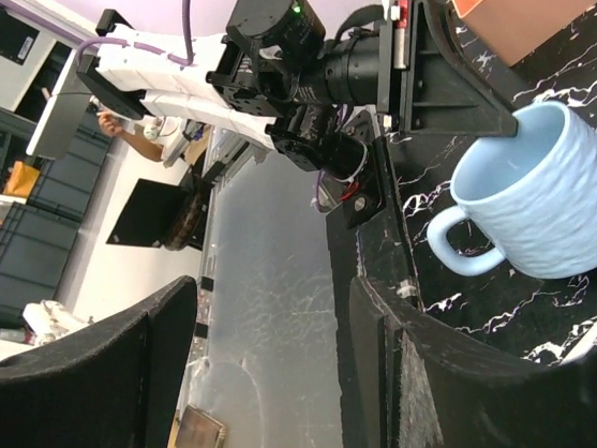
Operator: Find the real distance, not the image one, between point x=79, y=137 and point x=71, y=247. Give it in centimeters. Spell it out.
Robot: seventy-three centimetres
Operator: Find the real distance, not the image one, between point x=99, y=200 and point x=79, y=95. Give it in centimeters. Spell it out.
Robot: one hundred sixty-six centimetres
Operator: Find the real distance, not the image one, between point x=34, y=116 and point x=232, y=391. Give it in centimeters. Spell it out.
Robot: three hundred centimetres
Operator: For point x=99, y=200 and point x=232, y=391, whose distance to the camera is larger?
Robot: point x=99, y=200
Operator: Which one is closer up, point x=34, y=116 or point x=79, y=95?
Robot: point x=79, y=95
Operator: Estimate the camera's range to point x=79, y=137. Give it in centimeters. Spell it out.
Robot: two hundred fifty-seven centimetres
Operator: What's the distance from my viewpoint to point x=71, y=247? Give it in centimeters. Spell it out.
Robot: two hundred twenty-seven centimetres
